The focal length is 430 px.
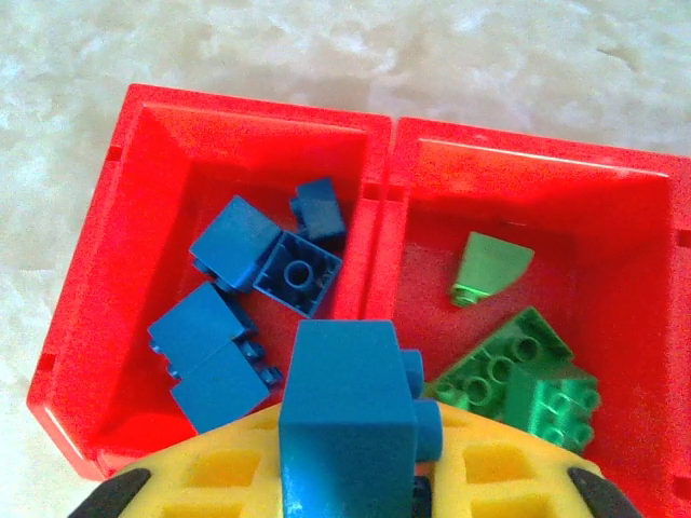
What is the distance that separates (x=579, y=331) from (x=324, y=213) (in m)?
0.146

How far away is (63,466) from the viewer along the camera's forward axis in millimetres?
231

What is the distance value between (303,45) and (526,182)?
178 millimetres

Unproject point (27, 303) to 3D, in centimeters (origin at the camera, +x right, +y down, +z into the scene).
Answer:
(-19.1, 2.4, 25.2)

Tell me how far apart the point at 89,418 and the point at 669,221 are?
0.832 ft

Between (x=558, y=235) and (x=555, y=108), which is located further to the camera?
(x=555, y=108)

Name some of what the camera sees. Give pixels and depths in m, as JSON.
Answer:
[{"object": "red tray", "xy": [378, 120], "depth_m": 0.179}, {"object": "blue brick", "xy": [348, 405], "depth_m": 0.061}]

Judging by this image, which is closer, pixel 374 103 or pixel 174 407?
pixel 174 407

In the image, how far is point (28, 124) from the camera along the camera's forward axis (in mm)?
280

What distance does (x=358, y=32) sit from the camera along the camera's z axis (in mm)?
280

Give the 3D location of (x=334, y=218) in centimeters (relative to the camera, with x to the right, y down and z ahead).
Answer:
(-0.6, -2.3, 21.6)

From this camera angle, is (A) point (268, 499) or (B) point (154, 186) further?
(B) point (154, 186)

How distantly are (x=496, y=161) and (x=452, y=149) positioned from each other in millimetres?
20

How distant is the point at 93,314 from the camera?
177 millimetres

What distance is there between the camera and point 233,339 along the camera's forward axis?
20.7 centimetres

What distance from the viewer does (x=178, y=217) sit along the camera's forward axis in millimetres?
233

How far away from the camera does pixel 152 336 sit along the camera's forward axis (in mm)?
209

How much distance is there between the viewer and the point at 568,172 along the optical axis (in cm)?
17.6
